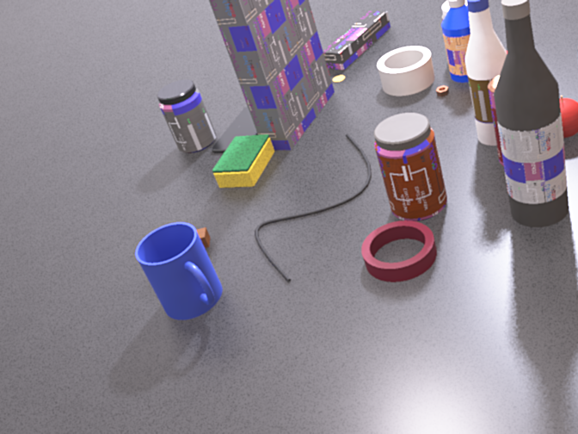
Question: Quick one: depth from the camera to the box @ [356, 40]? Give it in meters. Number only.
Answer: 1.526

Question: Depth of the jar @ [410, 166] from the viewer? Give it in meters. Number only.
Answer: 0.991

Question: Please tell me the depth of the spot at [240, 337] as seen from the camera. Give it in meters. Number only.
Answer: 0.968

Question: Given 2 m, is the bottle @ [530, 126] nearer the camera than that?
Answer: Yes.

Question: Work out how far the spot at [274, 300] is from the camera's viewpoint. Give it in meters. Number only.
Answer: 1.006

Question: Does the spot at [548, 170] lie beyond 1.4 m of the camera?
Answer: No.

